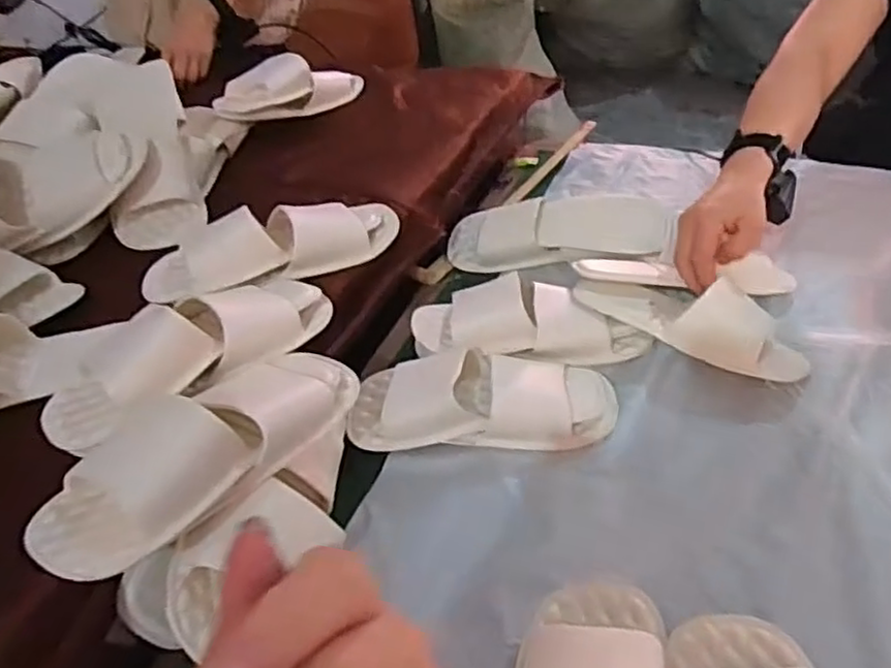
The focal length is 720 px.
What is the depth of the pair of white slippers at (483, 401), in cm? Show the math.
Edges: (354, 402), (618, 401)
Actual size ≈ 23.8 cm
Size in the image = sqrt((618 - 354)^2 + (402 - 401)^2) = 264 px
Depth = focal length * actual size / size in the image = 720 * 23.8 / 264 = 64.9 cm
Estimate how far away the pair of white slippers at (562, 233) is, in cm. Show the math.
Edges: (448, 241), (675, 222)
Actual size ≈ 27.2 cm
Size in the image = sqrt((675 - 448)^2 + (241 - 222)^2) = 228 px
Depth = focal length * actual size / size in the image = 720 * 27.2 / 228 = 85.9 cm
